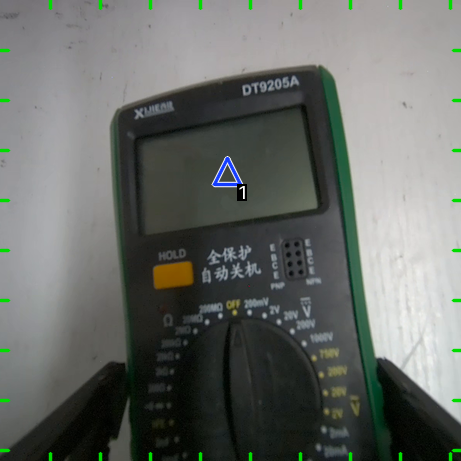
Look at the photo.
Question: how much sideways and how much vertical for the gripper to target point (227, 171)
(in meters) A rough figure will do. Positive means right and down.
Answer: -0.01, -0.06

